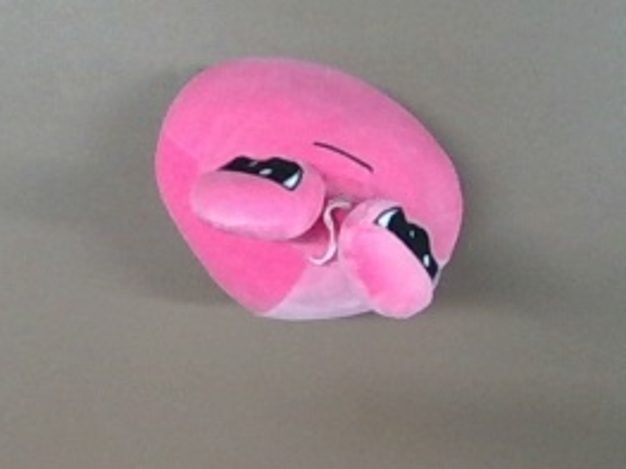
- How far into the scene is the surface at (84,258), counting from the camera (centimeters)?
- The depth of the surface at (84,258) is 62.3 centimeters.
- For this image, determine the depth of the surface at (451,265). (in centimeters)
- Relative to the camera, the surface at (451,265) sits at a depth of 63.2 centimeters.
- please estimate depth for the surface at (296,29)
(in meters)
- The range from the camera to the surface at (296,29) is 0.609 meters.
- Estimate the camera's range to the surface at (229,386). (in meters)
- The camera sees the surface at (229,386) at a depth of 0.638 meters.
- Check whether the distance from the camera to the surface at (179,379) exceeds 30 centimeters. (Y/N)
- Y
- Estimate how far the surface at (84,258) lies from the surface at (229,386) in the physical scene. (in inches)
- In the real scene, the surface at (229,386) and the surface at (84,258) are separated by 5.3 inches, point to point.
